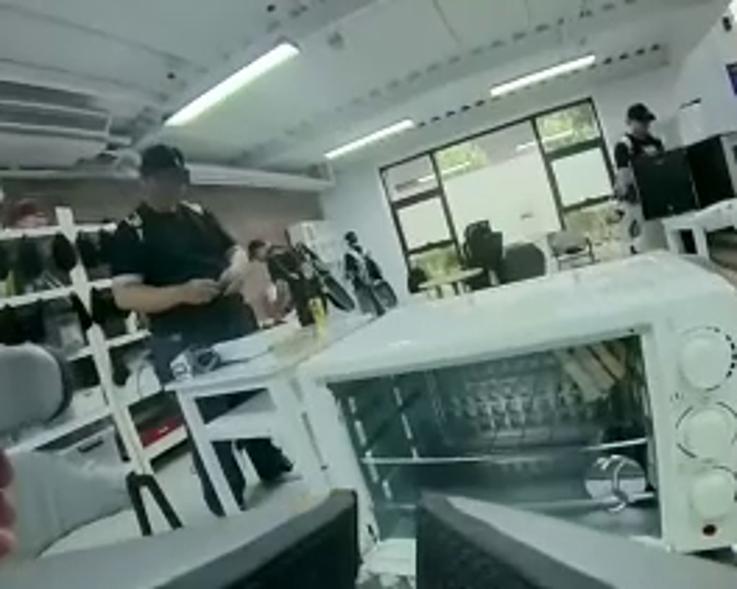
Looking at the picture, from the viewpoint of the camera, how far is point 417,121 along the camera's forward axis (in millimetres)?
4687

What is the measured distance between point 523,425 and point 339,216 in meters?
4.684

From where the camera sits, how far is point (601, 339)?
0.315 meters

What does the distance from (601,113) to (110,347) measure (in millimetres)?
5553

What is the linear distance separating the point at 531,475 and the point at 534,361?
0.538 ft

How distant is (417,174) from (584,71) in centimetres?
243.1

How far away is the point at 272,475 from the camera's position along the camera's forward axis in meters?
2.277

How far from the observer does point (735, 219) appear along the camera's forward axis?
2.164 metres

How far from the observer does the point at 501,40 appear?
12.629 ft

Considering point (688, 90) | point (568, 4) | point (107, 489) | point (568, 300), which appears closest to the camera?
point (568, 300)

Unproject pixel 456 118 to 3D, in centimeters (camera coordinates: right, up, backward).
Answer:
(103.8, 209.5, -470.5)

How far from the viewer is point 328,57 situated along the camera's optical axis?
136.27 inches

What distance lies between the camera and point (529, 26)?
11.949ft

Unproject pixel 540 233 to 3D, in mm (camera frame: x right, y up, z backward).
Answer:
(2028, 724, -4714)

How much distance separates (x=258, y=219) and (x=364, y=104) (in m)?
1.809

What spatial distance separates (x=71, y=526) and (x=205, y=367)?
0.753 metres

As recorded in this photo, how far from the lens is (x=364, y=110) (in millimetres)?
4566

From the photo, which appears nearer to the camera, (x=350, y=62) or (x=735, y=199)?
(x=735, y=199)

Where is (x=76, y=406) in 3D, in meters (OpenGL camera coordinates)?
(-1.839, -0.708, -2.330)

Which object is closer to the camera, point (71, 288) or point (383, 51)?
point (71, 288)

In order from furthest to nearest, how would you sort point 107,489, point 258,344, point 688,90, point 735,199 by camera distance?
point 688,90 > point 735,199 > point 258,344 > point 107,489

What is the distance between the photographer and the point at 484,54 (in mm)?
3981

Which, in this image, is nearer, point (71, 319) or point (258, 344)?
point (258, 344)
